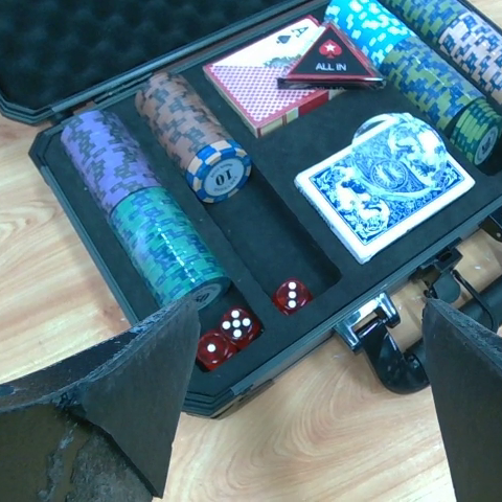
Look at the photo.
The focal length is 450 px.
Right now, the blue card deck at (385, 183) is 0.14 m from the gripper tips.
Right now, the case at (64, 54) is 0.27 m from the gripper tips.
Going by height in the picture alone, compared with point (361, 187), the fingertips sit lower.
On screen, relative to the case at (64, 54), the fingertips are lower.
